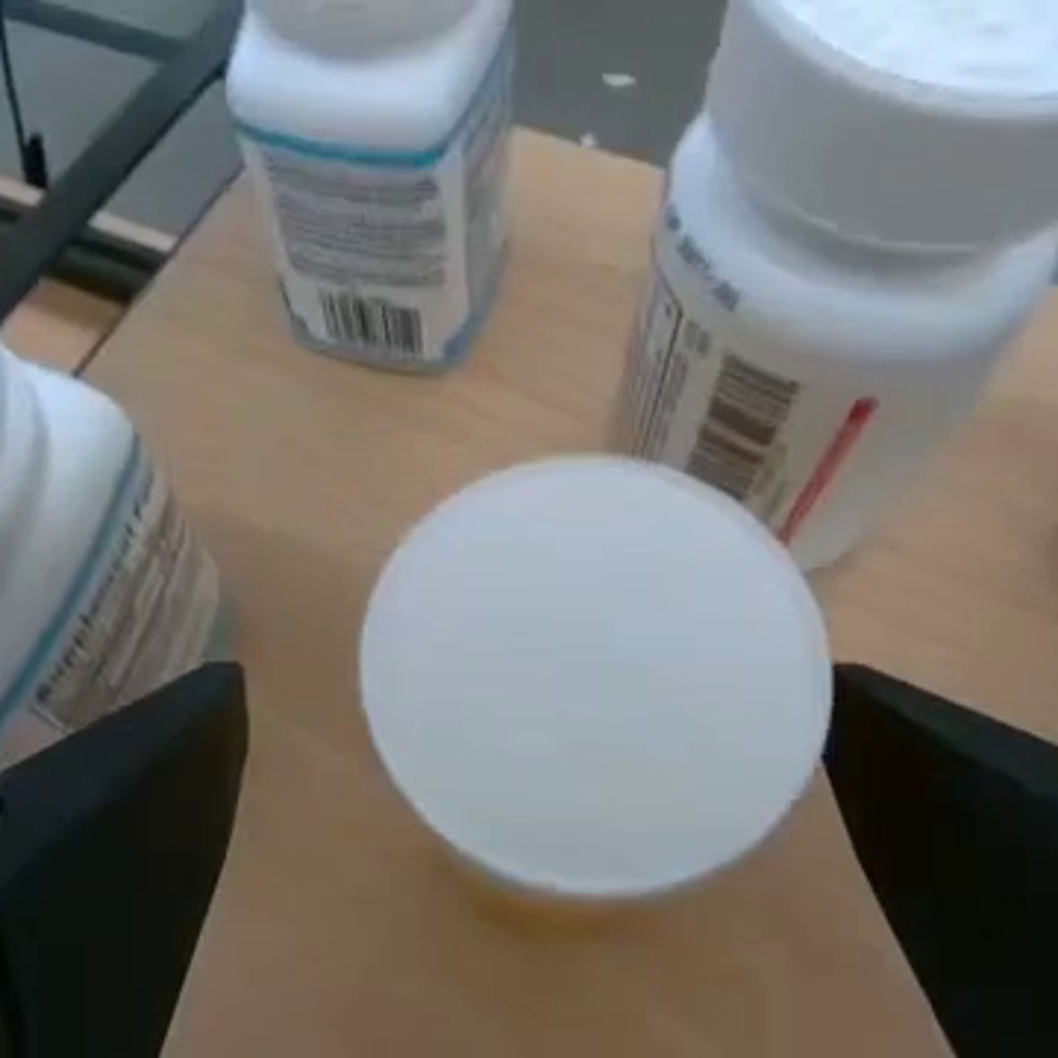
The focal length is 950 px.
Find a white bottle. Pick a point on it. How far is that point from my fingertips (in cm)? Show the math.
Where the fingertips would meet: at (546, 700), depth: about 10.9 cm
White bottle: at (909, 130), depth: about 9.2 cm
Forward = object depth - fingertip depth = 9.2 - 10.9 = -1.7 cm
Right of the fingertips: about 3.4 cm
Down from the fingertips: about -5.8 cm
Straight-line distance = sqrt(forward^2 + right^2 + down^2) = sqrt((-1.7)^2 + 3.4^2 + (-5.8)^2) = 6.9 cm
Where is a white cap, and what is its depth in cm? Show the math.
Position in the image: (595, 674)
Opposite edges: (392, 778), (800, 574)
Span in pixels = sqrt((800 - 392)^2 + (778 - 574)^2) = 456 px
Physical span: about 4.5 cm
Depth = focal length * physical span / span in pixels = 950 * 4.5 / 456 = 9.4 cm
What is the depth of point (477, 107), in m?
0.150
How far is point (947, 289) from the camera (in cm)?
10.8
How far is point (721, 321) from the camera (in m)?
0.119
